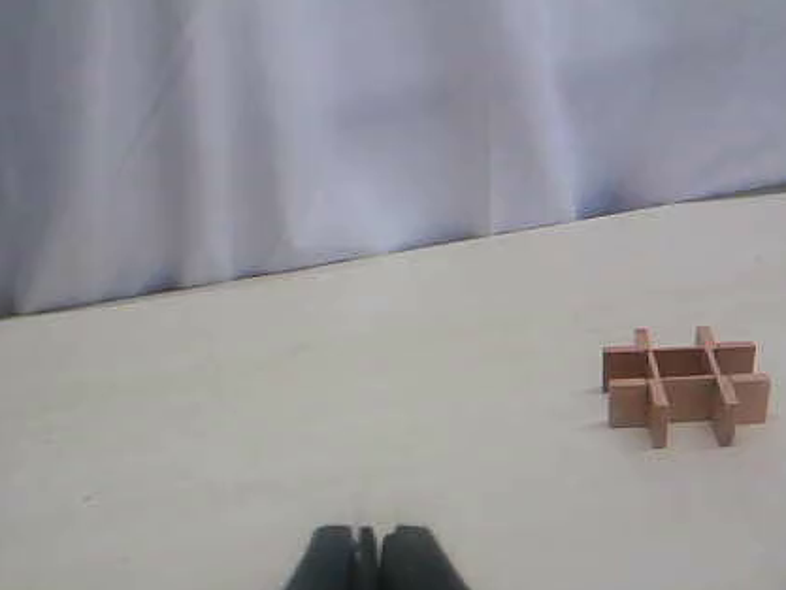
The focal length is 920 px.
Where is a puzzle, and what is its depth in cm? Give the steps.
Location: (704, 383)
Edge pixels: (604, 389), (769, 384)
Span in pixels = √((769 - 604)² + (389 - 384)²) = 165 px
Actual span ≈ 7.7 cm
Distance from the camera = focal length × actual span / span in pixels = 920 × 7.7 / 165 = 42.9 cm
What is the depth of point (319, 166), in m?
0.672
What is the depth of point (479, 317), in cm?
59.5
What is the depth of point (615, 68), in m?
0.661
